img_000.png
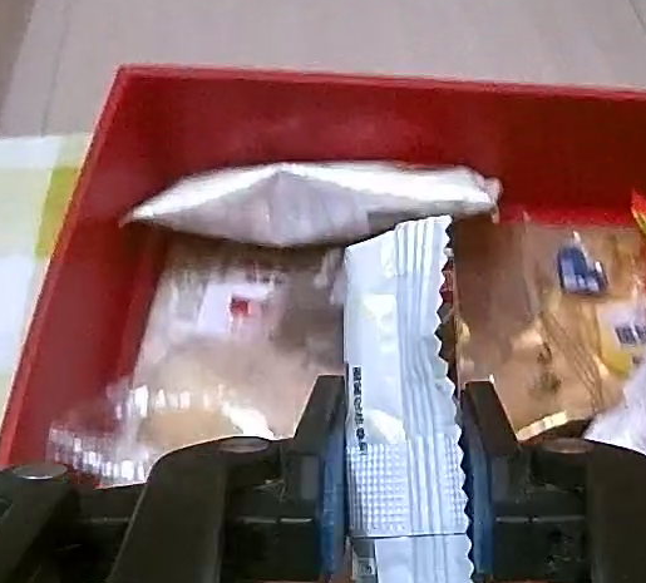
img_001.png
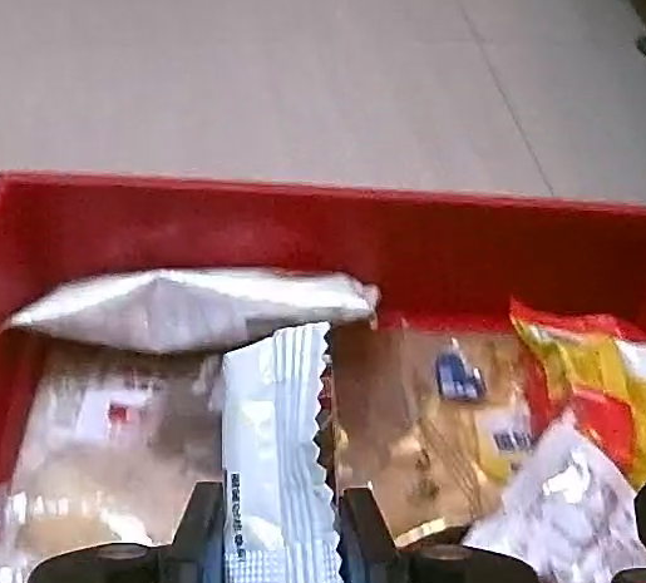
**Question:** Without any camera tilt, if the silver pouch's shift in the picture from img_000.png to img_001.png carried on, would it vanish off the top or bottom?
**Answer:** bottom

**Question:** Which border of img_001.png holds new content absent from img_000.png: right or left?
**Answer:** right

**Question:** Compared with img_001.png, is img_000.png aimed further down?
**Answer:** yes

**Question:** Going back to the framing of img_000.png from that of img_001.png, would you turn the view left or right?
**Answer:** left

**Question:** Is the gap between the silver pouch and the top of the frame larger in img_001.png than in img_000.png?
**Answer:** yes

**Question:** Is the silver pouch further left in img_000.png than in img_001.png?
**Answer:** no

